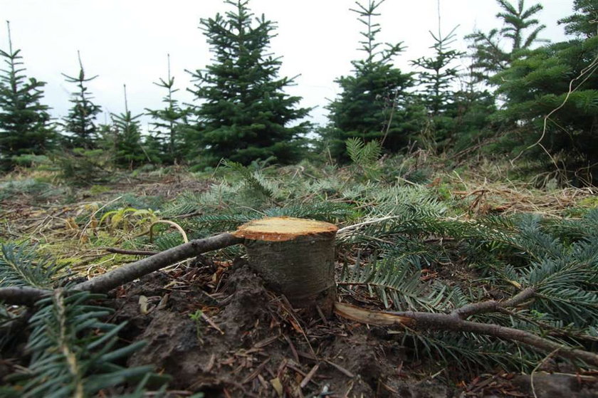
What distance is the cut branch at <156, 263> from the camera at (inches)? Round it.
20
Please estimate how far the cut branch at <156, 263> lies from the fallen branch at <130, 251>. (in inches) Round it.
6
